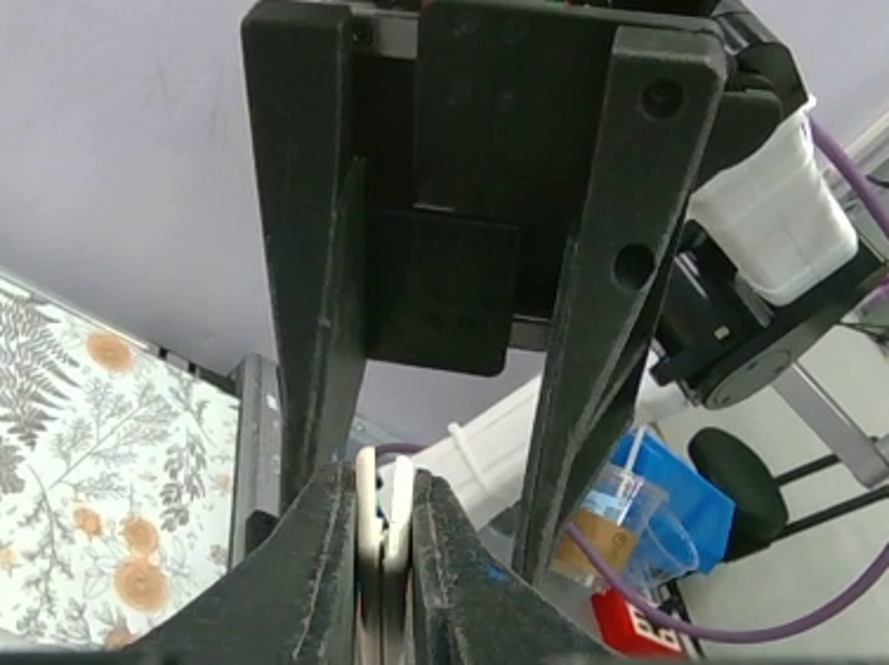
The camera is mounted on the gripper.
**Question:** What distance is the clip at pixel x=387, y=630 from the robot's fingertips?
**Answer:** 0.024 meters

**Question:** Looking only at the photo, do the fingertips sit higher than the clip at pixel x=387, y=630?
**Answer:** yes

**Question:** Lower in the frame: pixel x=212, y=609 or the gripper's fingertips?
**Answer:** pixel x=212, y=609

